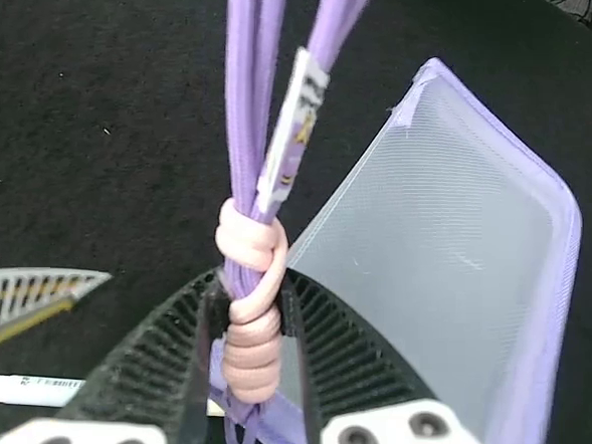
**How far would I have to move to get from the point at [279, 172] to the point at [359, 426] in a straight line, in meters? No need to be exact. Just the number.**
0.06

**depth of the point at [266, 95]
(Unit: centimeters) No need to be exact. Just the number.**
10

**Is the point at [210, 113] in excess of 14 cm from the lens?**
Yes.

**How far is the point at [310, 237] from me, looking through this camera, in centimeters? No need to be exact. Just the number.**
25

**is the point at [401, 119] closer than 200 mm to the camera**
No.

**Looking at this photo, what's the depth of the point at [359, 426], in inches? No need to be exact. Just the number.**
3

